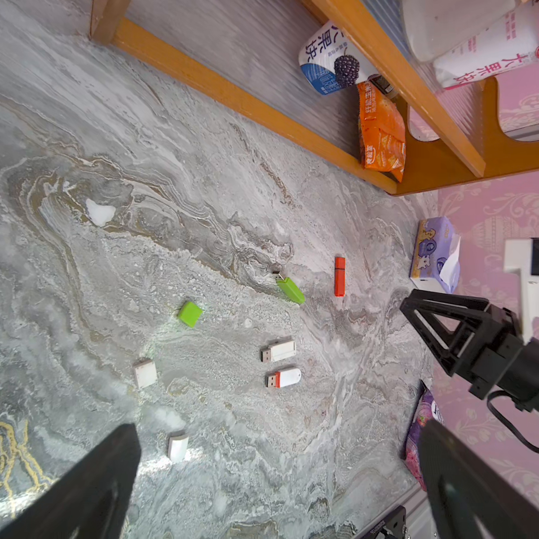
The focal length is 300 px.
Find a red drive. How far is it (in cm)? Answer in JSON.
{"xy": [338, 261], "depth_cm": 45.1}
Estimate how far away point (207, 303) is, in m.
0.304
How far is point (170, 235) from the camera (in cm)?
27.9
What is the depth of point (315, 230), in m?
0.424
